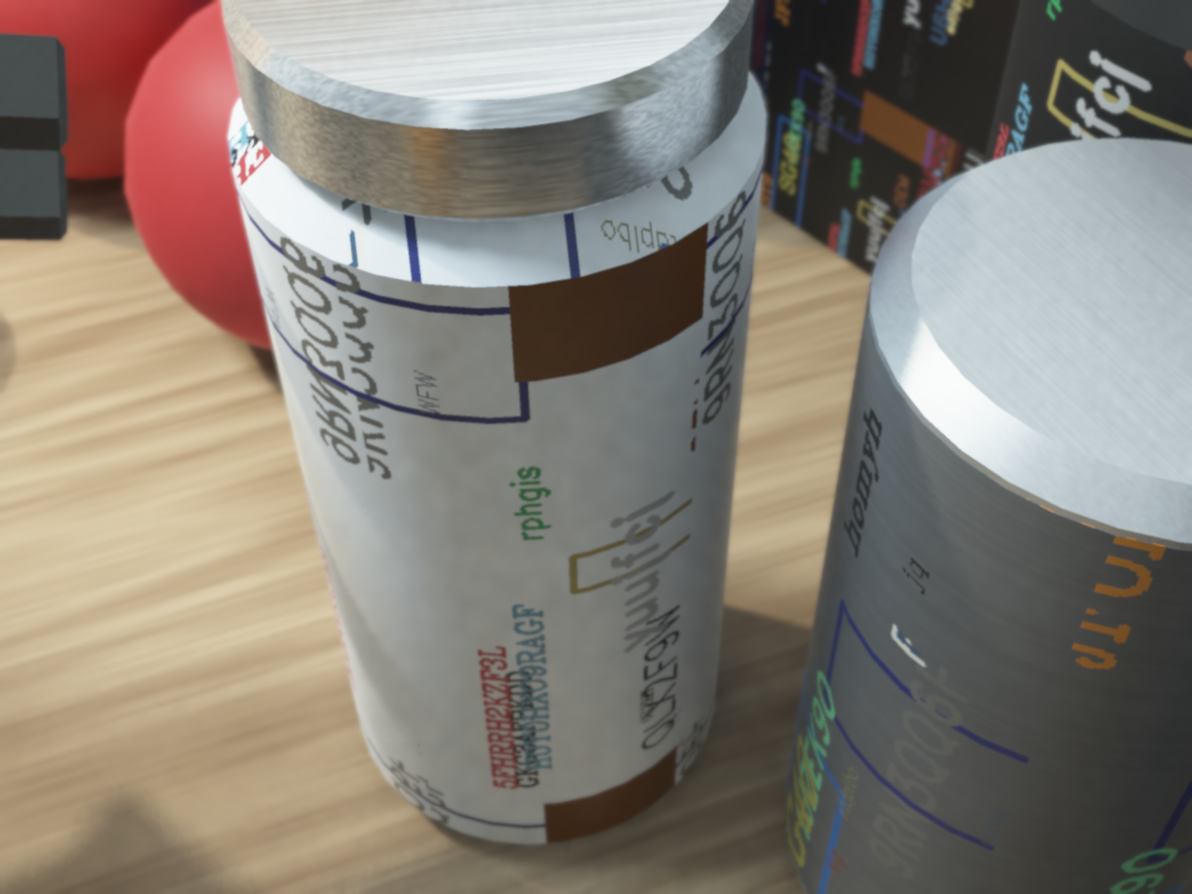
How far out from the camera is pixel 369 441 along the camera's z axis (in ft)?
0.585

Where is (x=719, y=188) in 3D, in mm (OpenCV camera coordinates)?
(14, -29, 164)

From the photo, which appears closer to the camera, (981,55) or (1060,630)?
(1060,630)

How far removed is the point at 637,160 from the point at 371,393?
43 millimetres

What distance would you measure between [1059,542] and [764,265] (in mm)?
213

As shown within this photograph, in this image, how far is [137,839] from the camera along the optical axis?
251 millimetres

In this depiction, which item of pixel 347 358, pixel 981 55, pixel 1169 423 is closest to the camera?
pixel 1169 423

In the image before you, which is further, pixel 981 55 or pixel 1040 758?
pixel 981 55

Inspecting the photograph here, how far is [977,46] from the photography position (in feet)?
0.951

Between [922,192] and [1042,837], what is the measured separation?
0.174m

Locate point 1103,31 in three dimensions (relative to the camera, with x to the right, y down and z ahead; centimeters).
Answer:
(6.8, -5.6, 19.6)

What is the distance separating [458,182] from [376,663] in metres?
0.095

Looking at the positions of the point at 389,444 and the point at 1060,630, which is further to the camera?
the point at 389,444

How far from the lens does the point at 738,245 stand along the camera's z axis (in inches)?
6.80

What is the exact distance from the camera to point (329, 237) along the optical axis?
0.158 metres

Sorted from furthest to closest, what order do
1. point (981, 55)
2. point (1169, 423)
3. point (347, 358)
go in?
point (981, 55)
point (347, 358)
point (1169, 423)

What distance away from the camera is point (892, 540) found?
0.169 metres

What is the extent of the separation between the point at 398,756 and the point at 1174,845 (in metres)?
0.118

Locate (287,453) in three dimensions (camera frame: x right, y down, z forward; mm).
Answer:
(-66, 1, 312)

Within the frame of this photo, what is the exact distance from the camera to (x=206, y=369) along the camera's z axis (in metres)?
0.331

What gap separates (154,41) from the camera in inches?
13.19

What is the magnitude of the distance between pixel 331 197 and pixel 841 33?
0.190 meters

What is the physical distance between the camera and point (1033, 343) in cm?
15.5
